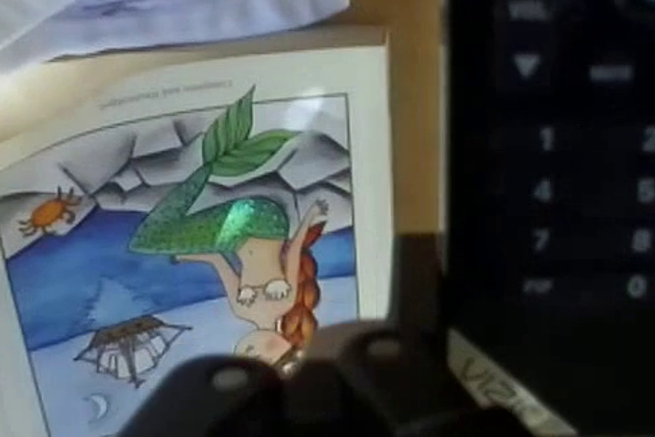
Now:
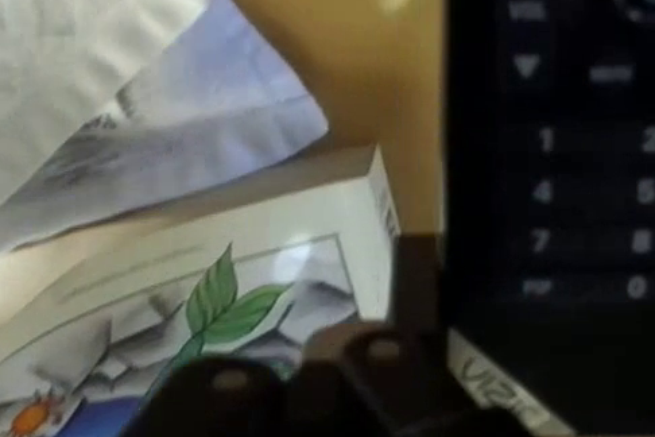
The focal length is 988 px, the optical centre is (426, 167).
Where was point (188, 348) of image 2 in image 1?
[196, 175]
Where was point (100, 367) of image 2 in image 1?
[117, 178]
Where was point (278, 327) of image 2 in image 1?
[279, 170]
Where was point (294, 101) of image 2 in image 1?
out of view
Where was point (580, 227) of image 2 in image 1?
moved
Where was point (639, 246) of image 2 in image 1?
moved
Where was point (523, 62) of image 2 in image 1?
moved
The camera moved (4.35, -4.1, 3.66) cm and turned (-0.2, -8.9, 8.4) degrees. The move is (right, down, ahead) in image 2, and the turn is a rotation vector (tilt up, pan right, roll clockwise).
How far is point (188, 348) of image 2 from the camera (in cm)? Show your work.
Same point in image 1: (196, 175)
Lens distortion: small
With the camera's turn undone = (196, 175) rotated by (0.2, 8.9, -8.4) degrees = (356, 193)
Shift in x = 356 - 188 = 168 px
Pixels from centre = 356 - 426 = -70 px
Depth = (focal length · move right - pixels from centre · move ahead) / shift = (988 · 4.35 - (-70) · 3.66) / 168 = (4297.8 - (-256.2)) / 168 = 4554 / 168 = 27.1 cm
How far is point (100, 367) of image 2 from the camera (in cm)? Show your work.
Same point in image 1: (117, 178)
Lens distortion: small
With the camera's turn undone = (117, 178) rotated by (0.2, 8.9, -8.4) degrees = (283, 207)
Shift in x = 283 - 100 = 183 px
Pixels from centre = 283 - 426 = -143 px
Depth = (focal length · move right - pixels from centre · move ahead) / shift = (988 · 4.35 - (-143) · 3.66) / 183 = (4297.8 - (-523.38)) / 183 = 4821.18 / 183 = 26.3 cm
